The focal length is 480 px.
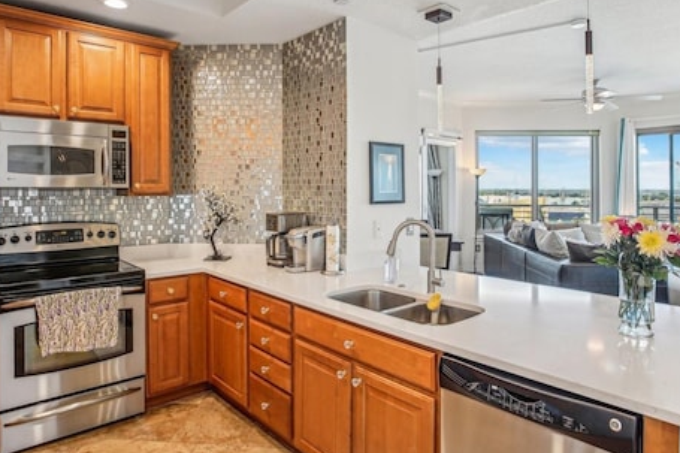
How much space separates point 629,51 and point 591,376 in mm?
4374

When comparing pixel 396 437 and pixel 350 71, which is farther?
pixel 350 71

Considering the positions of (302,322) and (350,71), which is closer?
(302,322)

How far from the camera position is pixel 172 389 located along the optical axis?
120 inches

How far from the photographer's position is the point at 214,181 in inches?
140

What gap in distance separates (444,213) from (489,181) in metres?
0.91

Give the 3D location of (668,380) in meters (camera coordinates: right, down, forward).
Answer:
(0.89, 0.42, 1.31)

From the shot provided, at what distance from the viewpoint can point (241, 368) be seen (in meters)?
2.81

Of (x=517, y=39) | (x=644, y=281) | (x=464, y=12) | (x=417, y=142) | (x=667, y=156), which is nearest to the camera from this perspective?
(x=644, y=281)

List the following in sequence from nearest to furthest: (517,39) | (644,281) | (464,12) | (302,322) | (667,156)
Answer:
1. (644,281)
2. (302,322)
3. (464,12)
4. (517,39)
5. (667,156)

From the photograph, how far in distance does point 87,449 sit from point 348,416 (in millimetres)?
1513

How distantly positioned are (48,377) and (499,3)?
3.18 metres

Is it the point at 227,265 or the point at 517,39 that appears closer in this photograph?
the point at 227,265

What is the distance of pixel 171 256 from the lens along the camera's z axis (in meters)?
3.59

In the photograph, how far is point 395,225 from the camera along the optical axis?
131 inches

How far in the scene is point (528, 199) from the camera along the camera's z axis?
25.3 ft

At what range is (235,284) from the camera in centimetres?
282

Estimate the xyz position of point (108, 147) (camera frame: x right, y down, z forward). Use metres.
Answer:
(-1.48, -0.51, 3.02)

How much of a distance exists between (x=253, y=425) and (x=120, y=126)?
6.72 ft

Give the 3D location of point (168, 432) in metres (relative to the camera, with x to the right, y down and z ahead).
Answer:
(-0.97, 1.16, 2.76)

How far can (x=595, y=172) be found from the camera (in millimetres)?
7547

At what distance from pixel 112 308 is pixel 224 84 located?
5.88 feet

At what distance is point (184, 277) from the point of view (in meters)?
3.05
